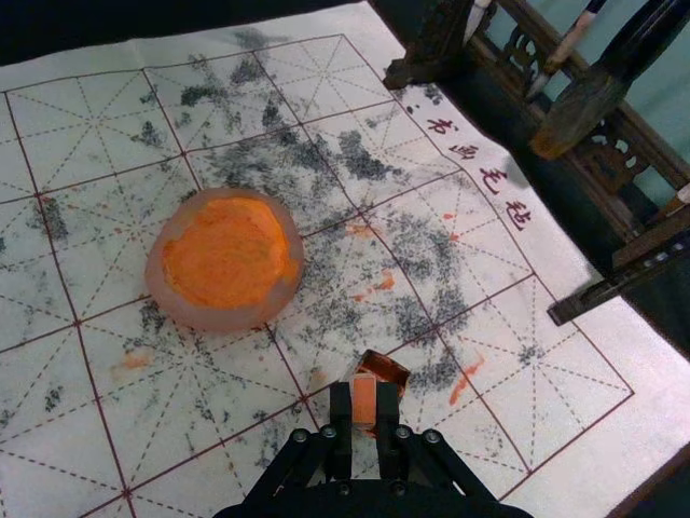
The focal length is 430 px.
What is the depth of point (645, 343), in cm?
30.0
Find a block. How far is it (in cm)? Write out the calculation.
Pixel: (364, 397)
Opposite edges: (364, 373), (364, 428)
Apparent size = 428 − 373 = 55 px
Physical size ≈ 1.9 cm
Depth = focal length × physical size ÷ apparent size = 430 × 1.9 ÷ 55 = 14.9 cm
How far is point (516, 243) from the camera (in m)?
0.326
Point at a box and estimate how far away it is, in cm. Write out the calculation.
Pixel: (387, 368)
Opposite edges: (361, 357), (406, 382)
Apparent size = √((406 − 361)² + (382 − 357)²) = 51 px
Physical size ≈ 2.7 cm
Depth = focal length × physical size ÷ apparent size = 430 × 2.7 ÷ 51 = 22.8 cm
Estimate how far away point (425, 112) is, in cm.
38.7
